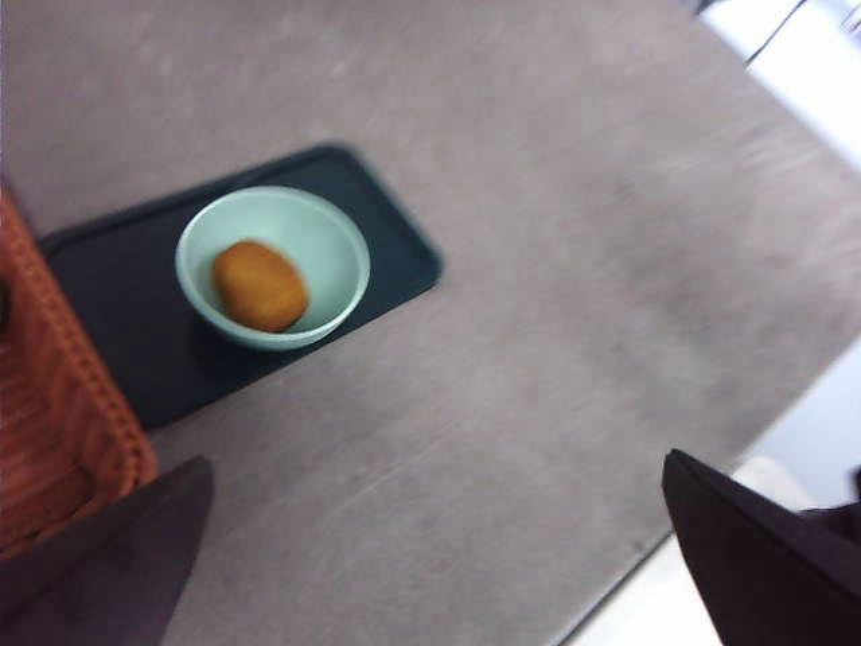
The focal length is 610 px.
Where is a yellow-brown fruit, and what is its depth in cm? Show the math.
Pixel: (261, 283)
Opposite edges: (224, 303), (295, 268)
Apparent size = sqrt((295 - 224)^2 + (303 - 268)^2) = 79 px
Actual size: about 5.3 cm
Distance from the camera = focal length * actual size / apparent size = 610 * 5.3 / 79 = 40.9 cm
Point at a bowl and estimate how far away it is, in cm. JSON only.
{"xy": [289, 216], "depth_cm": 45.4}
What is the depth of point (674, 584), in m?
0.44
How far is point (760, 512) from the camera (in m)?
0.09
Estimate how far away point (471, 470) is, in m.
0.44
